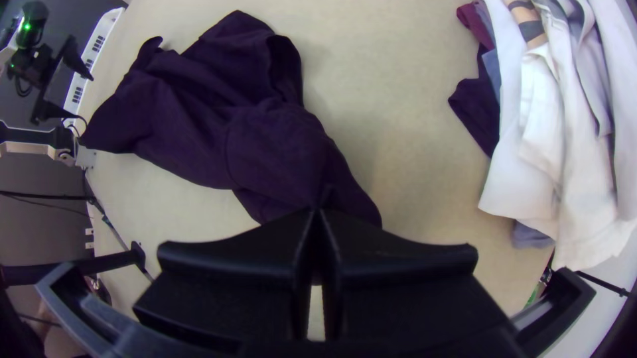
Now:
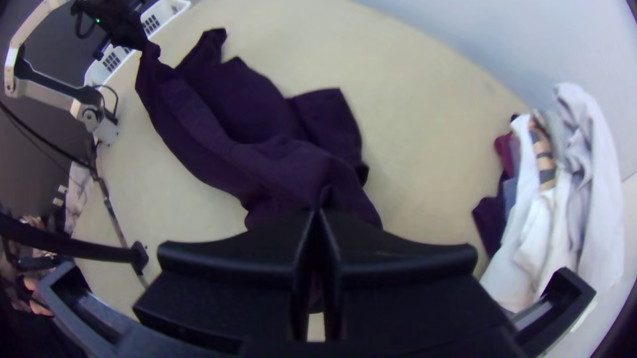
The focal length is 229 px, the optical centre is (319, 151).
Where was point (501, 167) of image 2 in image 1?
[475, 40]
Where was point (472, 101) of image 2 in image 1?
out of view
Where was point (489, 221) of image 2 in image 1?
[475, 110]
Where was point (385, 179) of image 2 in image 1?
[321, 90]
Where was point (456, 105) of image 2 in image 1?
out of view
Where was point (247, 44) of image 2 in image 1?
[170, 19]
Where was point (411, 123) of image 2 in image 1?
[340, 20]
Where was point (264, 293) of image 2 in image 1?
on the gripper
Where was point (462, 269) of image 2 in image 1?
on the gripper
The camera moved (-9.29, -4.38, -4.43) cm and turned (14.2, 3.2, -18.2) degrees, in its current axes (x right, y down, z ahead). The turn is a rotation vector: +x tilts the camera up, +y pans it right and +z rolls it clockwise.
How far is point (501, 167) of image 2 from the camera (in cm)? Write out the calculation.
In image 1: (475, 40)
Lens distortion: too large to triangulate
Depth by eye ~ 29.8 cm
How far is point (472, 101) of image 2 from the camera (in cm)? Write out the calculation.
In image 1: out of view, so can't triangulate
Depth by eye ~ 35.5 cm
